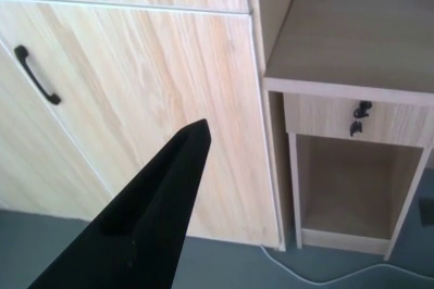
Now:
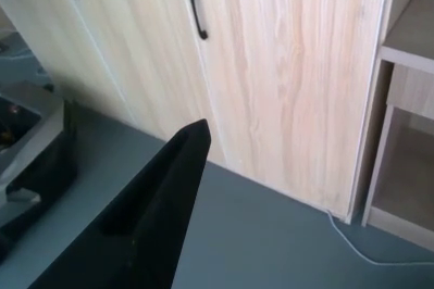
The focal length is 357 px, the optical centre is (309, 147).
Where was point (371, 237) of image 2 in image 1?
[310, 258]
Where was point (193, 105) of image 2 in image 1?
[71, 174]
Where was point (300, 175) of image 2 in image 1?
[219, 218]
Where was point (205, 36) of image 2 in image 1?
[56, 100]
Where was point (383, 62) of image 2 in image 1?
[270, 93]
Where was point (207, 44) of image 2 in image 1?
[62, 107]
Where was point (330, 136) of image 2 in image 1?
[237, 175]
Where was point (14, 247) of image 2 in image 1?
out of view
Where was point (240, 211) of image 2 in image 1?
hidden
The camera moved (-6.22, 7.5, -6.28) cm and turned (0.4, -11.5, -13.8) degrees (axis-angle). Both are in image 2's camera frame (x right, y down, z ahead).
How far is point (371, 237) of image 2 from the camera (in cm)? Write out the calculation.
Match in image 1: (310, 258)
Lens distortion: small
With the camera's turn undone = (310, 258) rotated by (-0.4, 11.5, 13.8) degrees = (354, 268)
Disparity in y = 268 - 237 = 31 px
Pixels from centre = 268 - 147 = 121 px
Depth = (focal length × move down - pixels from centre × move ahead) / disparity = (357 × 7.5 - 121 × (-6.28)) / 31 = (2677.5 - (-759.88)) / 31 = 3437.38 / 31 = 110.9 cm
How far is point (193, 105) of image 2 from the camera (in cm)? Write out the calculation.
Match in image 1: (71, 174)
Lens distortion: small
With the camera's turn undone = (71, 174) rotated by (-0.4, 11.5, 13.8) degrees = (163, 130)
Disparity in x = 163 - 193 = -30 px
Pixels from centre = 163 - 309 = -146 px
Depth = (focal length × move right - pixels from centre × move ahead) / disparity = (357 × (-6.22) - (-146) × (-6.28)) / (-30) = (-2220.54 - 916.88) / (-30) = -3137.42 / (-30) = 104.6 cm
